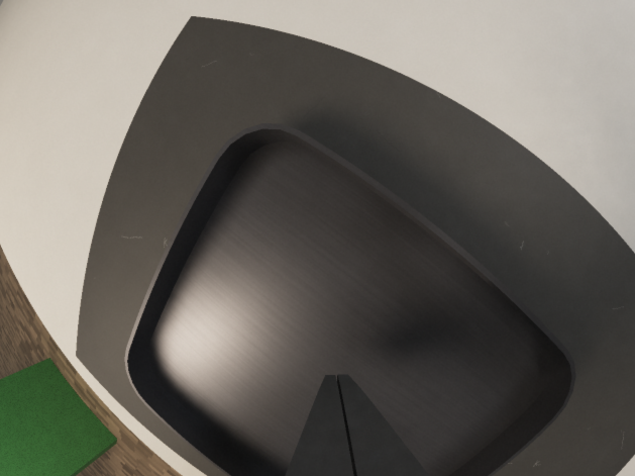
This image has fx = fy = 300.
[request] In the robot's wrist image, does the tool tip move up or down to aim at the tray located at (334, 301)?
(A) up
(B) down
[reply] (A)
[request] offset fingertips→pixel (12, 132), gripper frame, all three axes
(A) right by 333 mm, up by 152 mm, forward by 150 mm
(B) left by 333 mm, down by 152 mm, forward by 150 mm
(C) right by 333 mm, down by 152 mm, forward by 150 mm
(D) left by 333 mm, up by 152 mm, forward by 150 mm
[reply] (D)
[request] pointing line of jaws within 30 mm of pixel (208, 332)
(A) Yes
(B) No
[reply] (B)
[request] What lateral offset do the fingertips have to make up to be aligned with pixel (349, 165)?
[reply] Right by 4 mm
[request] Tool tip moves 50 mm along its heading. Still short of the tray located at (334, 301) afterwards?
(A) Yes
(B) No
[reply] (B)
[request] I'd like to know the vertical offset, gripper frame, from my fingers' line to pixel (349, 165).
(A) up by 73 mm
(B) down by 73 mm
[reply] (A)
